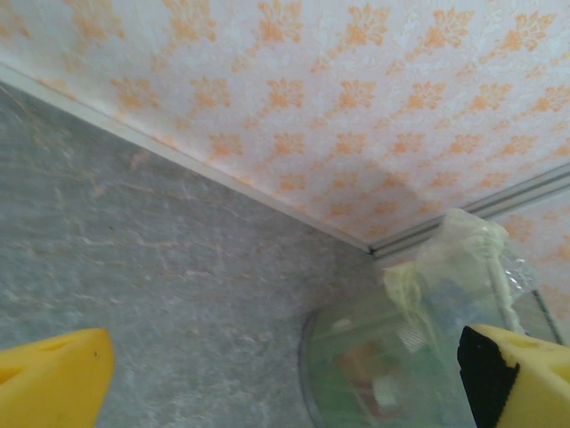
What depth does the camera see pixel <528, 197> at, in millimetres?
That's 651 millimetres.
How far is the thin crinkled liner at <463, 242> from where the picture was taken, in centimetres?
Estimated at 40 centimetres.
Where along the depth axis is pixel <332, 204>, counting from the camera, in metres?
0.69 metres, roughly.
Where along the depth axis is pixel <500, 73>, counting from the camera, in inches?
Estimated at 18 inches.
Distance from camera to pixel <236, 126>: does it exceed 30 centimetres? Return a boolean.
True
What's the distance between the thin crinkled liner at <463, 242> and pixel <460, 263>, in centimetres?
Best guess: 3 centimetres.
